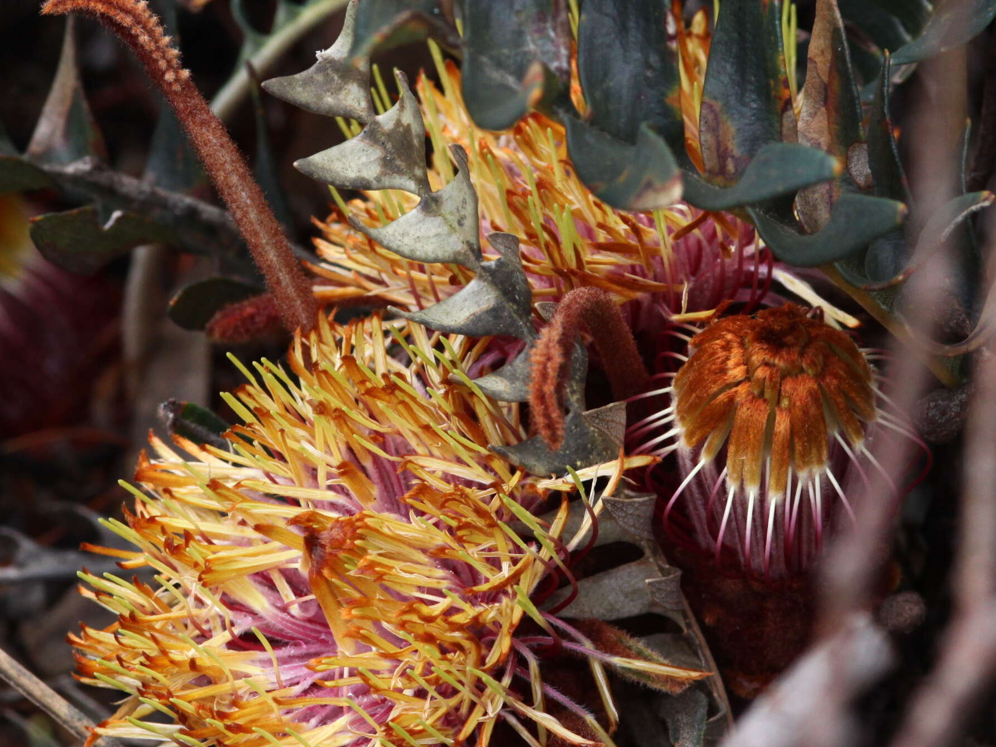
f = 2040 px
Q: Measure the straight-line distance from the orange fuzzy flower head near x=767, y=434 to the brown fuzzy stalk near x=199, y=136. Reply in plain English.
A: Looks like 6.7 cm.
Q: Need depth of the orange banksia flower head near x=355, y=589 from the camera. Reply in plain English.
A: The camera is 20.1 cm from the orange banksia flower head near x=355, y=589.
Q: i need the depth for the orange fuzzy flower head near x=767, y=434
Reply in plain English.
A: Close to 19.9 cm.
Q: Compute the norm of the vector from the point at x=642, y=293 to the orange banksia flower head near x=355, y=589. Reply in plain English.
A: Close to 4.5 cm.
